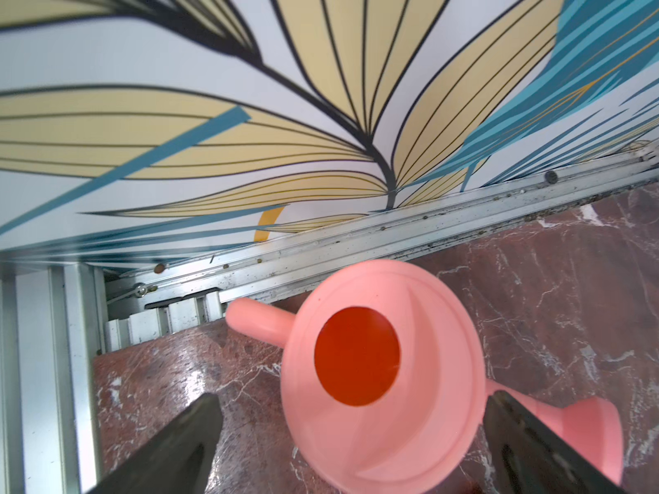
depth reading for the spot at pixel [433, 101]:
14.8 centimetres
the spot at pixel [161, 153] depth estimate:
13.5 centimetres
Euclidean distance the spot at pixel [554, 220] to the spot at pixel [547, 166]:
9.7 centimetres
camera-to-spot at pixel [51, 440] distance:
20.5 centimetres
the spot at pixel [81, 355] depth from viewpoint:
21.9 centimetres
